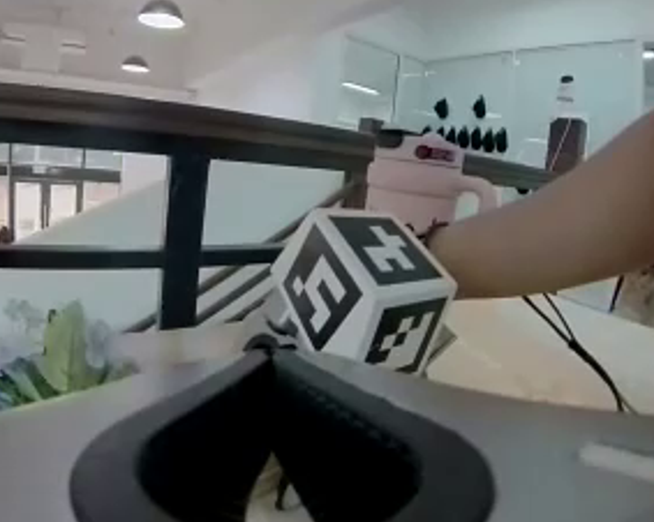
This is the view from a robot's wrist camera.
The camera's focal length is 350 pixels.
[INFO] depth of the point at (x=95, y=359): 0.26 meters
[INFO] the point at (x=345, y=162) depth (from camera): 0.64 meters
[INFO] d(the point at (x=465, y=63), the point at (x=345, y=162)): 4.32 meters
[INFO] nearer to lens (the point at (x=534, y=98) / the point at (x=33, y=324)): the point at (x=33, y=324)
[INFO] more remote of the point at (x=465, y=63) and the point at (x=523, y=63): the point at (x=465, y=63)
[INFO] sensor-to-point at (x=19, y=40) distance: 3.77 meters
